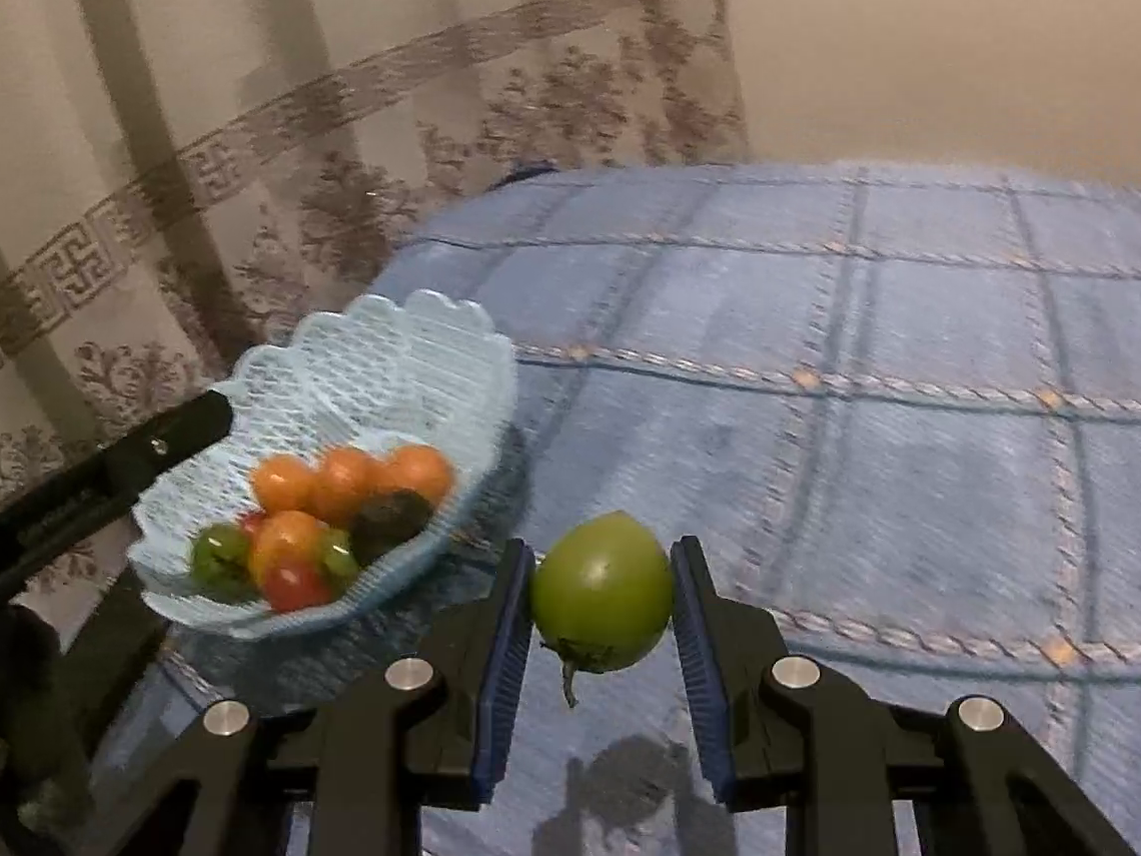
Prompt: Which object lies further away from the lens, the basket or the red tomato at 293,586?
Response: The basket

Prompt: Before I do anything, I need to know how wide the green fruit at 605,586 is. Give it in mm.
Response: About 28 mm

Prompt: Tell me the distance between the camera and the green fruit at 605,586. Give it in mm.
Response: About 104 mm

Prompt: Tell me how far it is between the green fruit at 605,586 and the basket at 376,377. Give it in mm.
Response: About 281 mm

